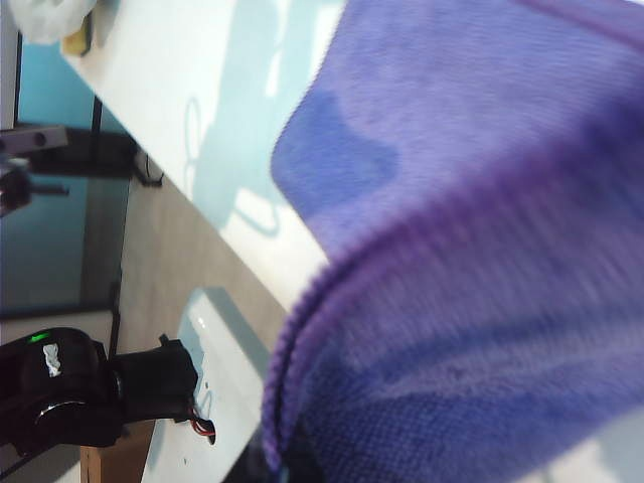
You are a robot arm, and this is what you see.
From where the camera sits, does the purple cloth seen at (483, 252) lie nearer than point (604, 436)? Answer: No.
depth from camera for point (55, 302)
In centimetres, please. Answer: Around 328.1 centimetres.
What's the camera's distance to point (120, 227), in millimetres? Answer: Around 3264 millimetres.
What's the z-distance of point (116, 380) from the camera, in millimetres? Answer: Around 374 millimetres.
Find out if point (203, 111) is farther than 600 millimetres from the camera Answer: No.
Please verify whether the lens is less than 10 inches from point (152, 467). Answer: No.
